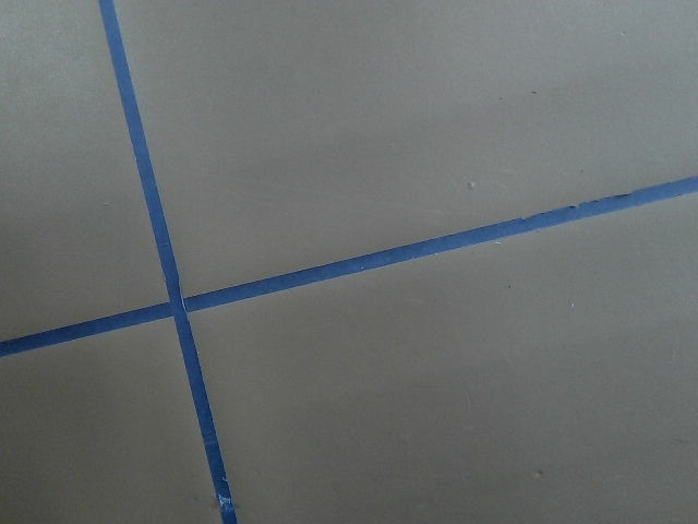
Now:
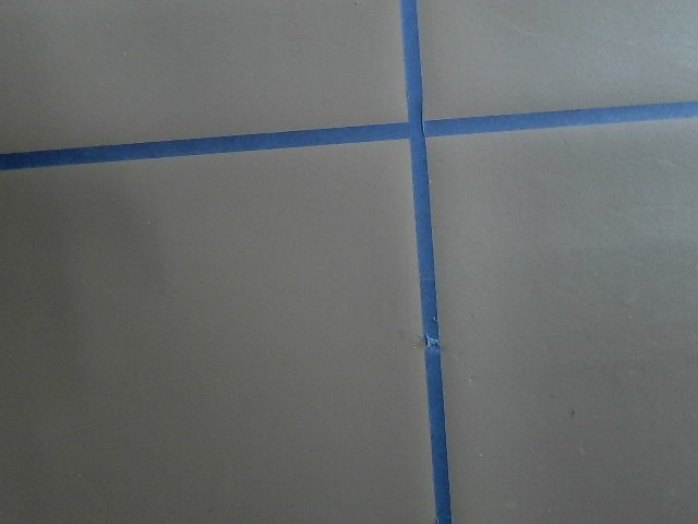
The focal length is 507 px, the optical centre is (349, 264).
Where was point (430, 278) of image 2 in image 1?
[213, 442]
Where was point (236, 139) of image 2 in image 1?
[22, 341]
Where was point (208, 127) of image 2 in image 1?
out of view
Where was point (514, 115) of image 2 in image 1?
[265, 280]
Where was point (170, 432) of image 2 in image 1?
out of view
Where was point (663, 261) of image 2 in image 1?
[431, 394]
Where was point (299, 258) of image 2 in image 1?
[92, 439]
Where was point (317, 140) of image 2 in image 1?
[92, 330]
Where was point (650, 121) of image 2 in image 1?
[393, 265]
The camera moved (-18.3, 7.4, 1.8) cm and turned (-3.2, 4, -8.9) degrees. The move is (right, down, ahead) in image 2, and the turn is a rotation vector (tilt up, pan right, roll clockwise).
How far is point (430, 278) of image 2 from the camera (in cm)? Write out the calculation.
Same point in image 1: (213, 442)
Lens distortion: small
With the camera's turn undone = (213, 442) rotated by (3.2, -4, 8.9) degrees = (153, 389)
Parallax in x = 153 − 430 = -277 px
Pixels from centre = 153 − 349 = -196 px
Depth = (focal length × move right − pixels from centre × move ahead) ÷ parallax = (507 × (-18.3) − (-196) × 1.8) ÷ (-277) = (-9278.1 − (-352.8)) ÷ (-277) = -8925.3 ÷ (-277) = 32.2 cm
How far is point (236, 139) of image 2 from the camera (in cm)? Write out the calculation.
Same point in image 1: (22, 341)
Lens distortion: small
With the camera's turn undone = (22, 341) rotated by (3.2, -4, 8.9) degrees = (-35, 259)
Parallax in x = -35 − 236 = -271 px
Pixels from centre = -35 − 349 = -384 px
Depth = (focal length × move right − pixels from centre × move ahead) ÷ parallax = (507 × (-18.3) − (-384) × 1.8) ÷ (-271) = (-9278.1 − (-691.2)) ÷ (-271) = -8586.9 ÷ (-271) = 31.7 cm
